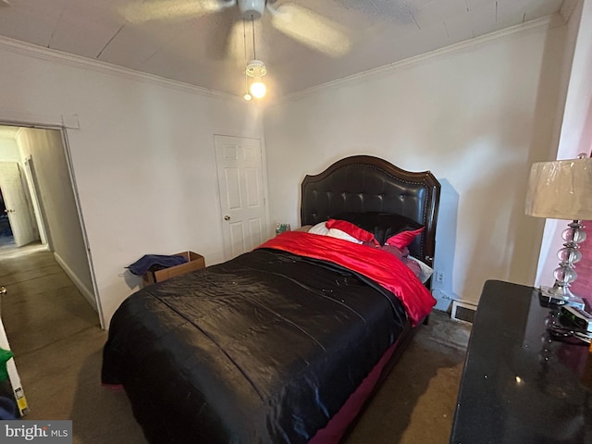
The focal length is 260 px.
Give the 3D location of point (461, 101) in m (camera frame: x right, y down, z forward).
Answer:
(1.47, -1.07, 2.28)

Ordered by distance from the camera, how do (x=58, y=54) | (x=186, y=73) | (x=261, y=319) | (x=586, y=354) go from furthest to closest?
1. (x=186, y=73)
2. (x=58, y=54)
3. (x=261, y=319)
4. (x=586, y=354)

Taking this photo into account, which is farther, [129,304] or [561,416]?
[129,304]

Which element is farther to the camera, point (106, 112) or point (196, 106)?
point (196, 106)

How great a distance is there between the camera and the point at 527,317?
1.18 m

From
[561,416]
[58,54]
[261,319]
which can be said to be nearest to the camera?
[561,416]

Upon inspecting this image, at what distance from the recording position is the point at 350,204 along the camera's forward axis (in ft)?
9.45

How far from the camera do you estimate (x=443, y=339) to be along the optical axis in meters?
2.21

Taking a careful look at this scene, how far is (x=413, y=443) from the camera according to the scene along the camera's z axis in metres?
1.40

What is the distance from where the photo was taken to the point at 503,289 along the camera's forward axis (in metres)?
1.44

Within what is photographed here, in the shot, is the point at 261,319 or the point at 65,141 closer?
the point at 261,319

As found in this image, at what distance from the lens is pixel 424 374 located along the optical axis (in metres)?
1.86

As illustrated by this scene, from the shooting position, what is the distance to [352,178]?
9.34 ft

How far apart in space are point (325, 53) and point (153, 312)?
8.06 feet

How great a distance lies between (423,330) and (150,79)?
3660mm

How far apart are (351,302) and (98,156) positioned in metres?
2.63

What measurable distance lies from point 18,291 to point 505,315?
5.27 meters

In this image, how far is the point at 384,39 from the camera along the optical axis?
6.84 feet

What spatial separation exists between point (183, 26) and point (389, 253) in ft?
7.42

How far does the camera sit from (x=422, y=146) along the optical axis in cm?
253

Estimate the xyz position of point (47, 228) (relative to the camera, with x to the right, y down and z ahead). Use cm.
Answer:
(-492, 12, 509)

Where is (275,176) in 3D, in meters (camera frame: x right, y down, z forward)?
(-0.31, -0.69, 3.85)

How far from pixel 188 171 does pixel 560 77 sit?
11.4 feet
